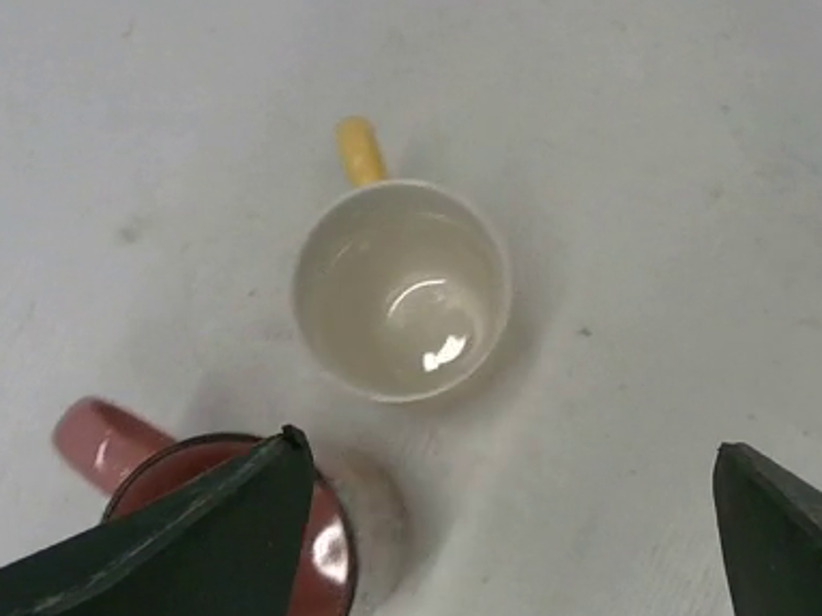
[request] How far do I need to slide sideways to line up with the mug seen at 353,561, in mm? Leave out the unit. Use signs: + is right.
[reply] -54
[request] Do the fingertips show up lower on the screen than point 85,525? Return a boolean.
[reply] False
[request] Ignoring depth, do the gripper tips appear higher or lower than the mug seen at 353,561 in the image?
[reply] Higher
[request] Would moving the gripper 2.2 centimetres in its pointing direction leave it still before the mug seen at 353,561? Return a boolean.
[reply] True
